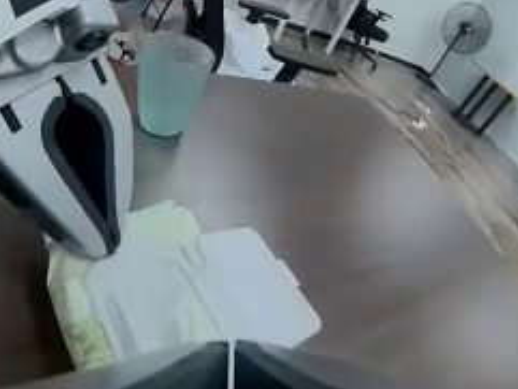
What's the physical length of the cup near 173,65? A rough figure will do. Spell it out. Eleven centimetres
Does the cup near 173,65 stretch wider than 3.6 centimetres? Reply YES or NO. YES
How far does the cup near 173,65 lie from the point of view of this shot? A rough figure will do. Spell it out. Thirty-one centimetres
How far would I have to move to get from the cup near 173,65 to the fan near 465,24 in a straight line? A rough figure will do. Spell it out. Five hundred seventy-three centimetres
